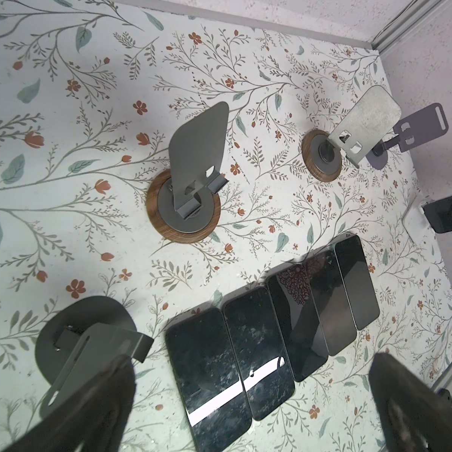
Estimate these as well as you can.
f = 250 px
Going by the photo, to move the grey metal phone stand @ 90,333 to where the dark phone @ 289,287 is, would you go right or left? right
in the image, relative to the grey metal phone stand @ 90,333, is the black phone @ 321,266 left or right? right
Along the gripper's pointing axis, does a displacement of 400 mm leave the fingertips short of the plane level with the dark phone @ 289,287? nope
